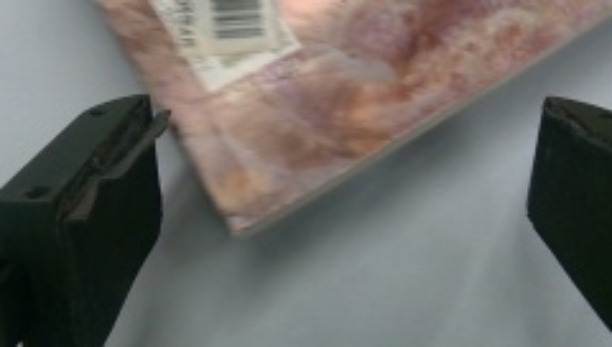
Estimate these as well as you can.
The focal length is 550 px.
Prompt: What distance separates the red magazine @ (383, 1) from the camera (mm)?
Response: around 108 millimetres

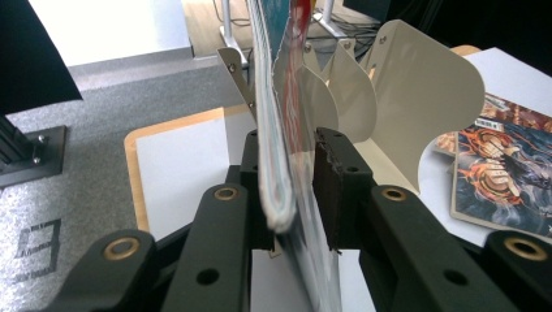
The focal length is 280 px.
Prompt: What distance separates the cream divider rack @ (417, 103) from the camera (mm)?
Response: around 329 millimetres

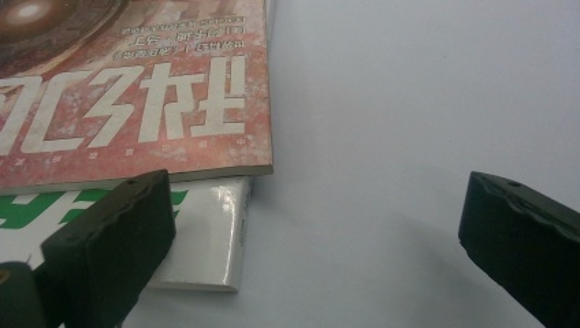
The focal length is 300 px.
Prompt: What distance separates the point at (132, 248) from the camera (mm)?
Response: around 68 millimetres

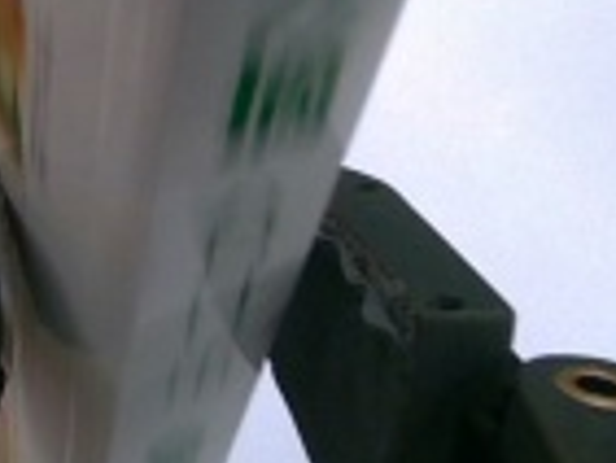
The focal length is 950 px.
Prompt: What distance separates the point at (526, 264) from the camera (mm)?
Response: around 340 millimetres

